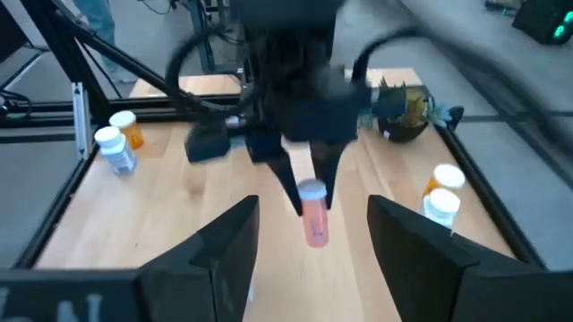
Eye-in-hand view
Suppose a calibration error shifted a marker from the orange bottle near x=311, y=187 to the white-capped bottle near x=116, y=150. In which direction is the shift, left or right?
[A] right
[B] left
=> B
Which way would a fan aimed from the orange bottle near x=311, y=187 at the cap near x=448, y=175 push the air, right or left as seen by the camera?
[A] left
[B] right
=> B
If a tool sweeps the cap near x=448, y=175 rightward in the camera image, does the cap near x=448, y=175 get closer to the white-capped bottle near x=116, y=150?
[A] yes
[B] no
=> B
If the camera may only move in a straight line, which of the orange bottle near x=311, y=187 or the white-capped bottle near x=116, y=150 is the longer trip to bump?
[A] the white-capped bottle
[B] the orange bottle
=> A
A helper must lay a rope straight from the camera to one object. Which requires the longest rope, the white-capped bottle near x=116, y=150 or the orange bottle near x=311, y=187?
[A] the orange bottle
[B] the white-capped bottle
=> B
